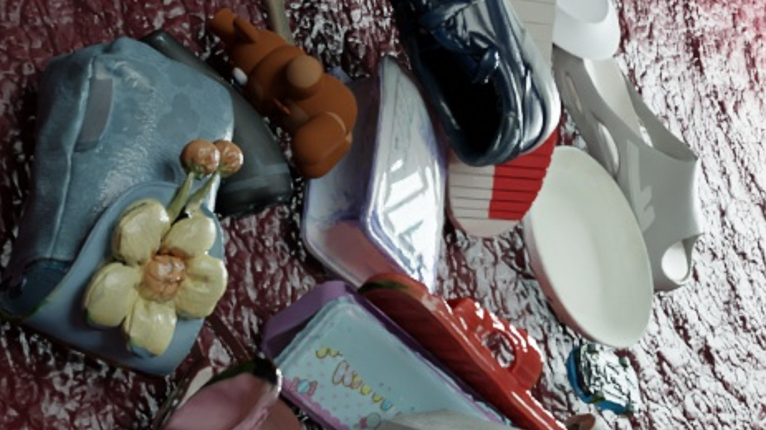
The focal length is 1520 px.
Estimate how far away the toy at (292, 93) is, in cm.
102.5
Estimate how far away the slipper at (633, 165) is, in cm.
143.8
